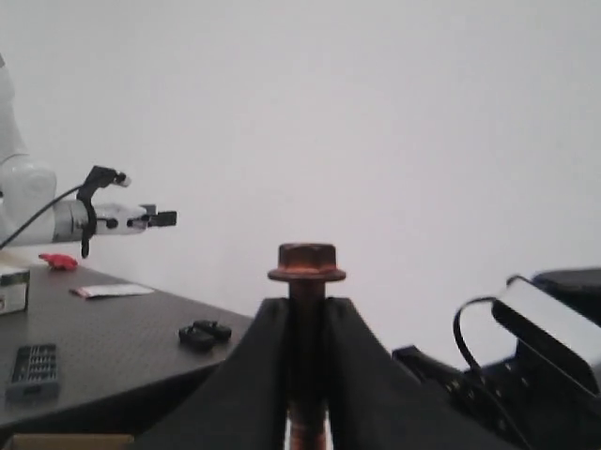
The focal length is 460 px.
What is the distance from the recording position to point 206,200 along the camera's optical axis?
3.975ft

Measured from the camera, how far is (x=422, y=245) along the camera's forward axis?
2.850ft

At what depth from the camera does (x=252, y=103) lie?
3.653 ft

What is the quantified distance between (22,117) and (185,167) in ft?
3.204

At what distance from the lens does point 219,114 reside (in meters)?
1.176

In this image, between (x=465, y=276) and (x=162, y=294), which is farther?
(x=162, y=294)

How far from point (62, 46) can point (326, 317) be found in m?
1.799

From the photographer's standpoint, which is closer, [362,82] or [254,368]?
[254,368]

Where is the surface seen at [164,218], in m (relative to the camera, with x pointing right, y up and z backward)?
(-0.260, -0.027, -0.887)

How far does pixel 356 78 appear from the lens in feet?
3.129

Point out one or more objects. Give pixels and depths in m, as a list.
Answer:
- held bolt (306, 272): 0.110 m

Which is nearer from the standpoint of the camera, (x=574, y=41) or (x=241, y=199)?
(x=574, y=41)

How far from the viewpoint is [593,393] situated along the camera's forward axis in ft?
0.738

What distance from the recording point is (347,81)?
0.964 meters

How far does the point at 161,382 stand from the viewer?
2.452ft

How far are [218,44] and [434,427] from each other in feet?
3.979

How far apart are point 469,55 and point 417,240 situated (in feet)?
1.125

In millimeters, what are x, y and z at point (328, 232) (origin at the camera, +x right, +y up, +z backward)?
(58, -58, -993)
